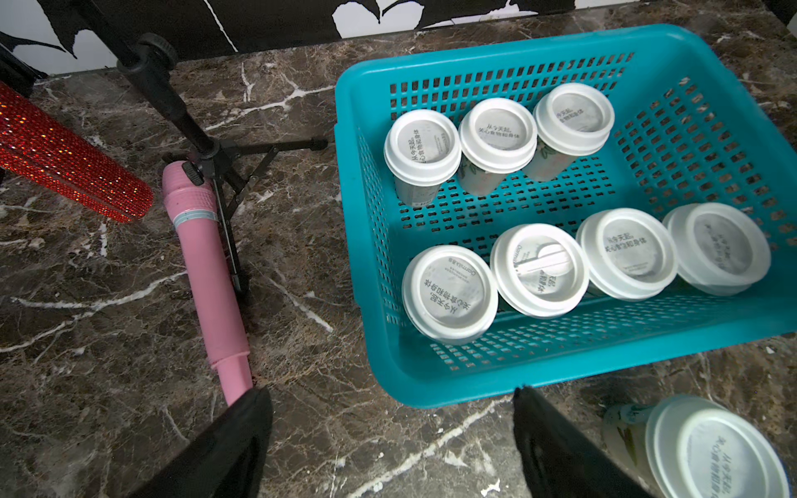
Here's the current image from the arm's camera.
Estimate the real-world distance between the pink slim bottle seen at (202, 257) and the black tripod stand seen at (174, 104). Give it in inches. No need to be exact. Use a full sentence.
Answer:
The distance separating the pink slim bottle seen at (202, 257) and the black tripod stand seen at (174, 104) is roughly 5in.
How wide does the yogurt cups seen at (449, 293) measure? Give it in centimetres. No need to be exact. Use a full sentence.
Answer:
The real-world width of the yogurt cups seen at (449, 293) is close to 7cm.
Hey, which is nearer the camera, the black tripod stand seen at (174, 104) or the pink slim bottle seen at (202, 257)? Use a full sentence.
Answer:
Between the pink slim bottle seen at (202, 257) and the black tripod stand seen at (174, 104), the nearer to the camera turns out to be the black tripod stand.
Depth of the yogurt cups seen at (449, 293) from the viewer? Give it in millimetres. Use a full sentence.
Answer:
The distance between the lens and the yogurt cups seen at (449, 293) is 206mm.
